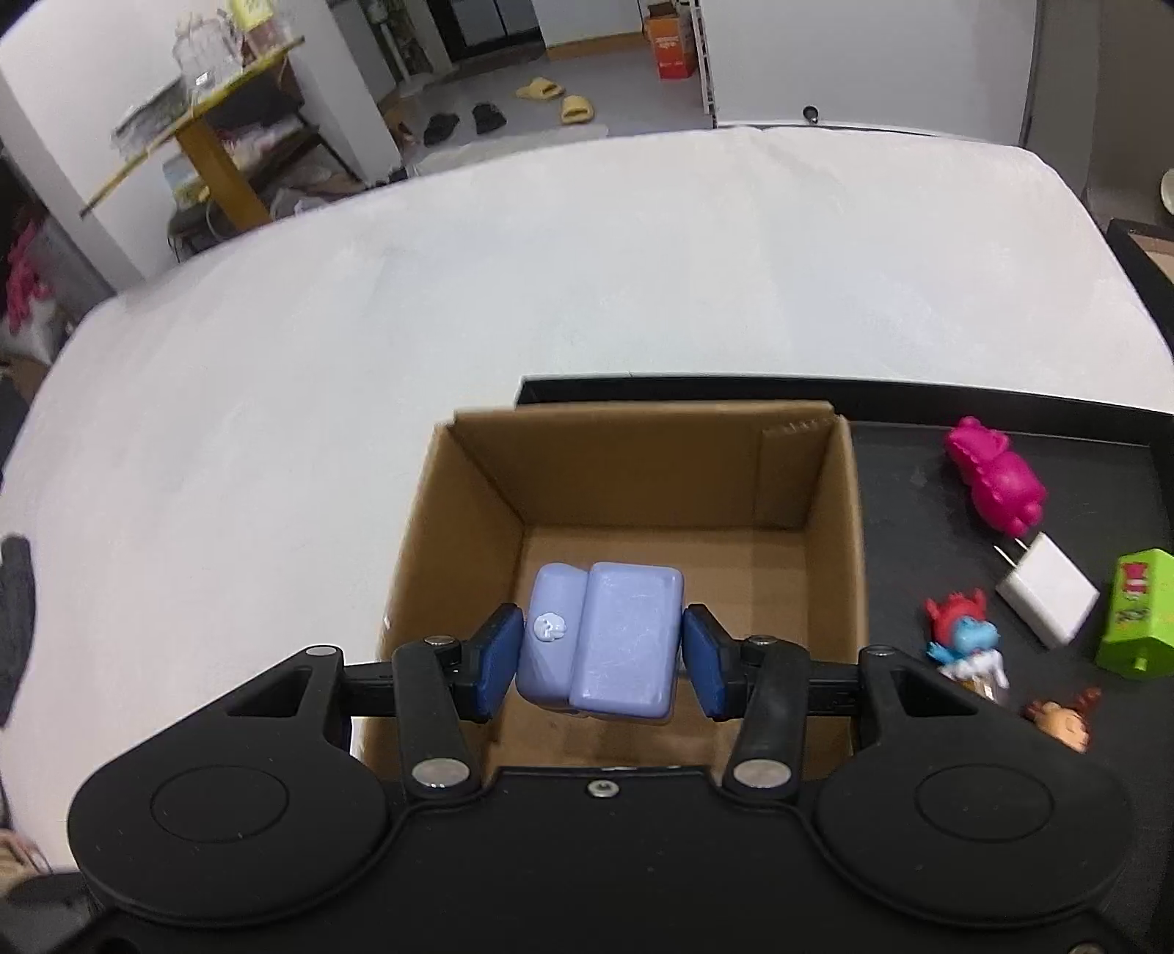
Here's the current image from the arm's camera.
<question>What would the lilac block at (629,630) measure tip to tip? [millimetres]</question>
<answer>37 mm</answer>
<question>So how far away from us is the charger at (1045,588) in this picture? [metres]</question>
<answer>0.195 m</answer>
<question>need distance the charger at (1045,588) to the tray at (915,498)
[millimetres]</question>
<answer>86 mm</answer>
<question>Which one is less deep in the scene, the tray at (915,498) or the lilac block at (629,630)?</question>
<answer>The lilac block</answer>
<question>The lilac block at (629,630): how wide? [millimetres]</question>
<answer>24 mm</answer>
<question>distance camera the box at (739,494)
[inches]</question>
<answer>9.1 in</answer>
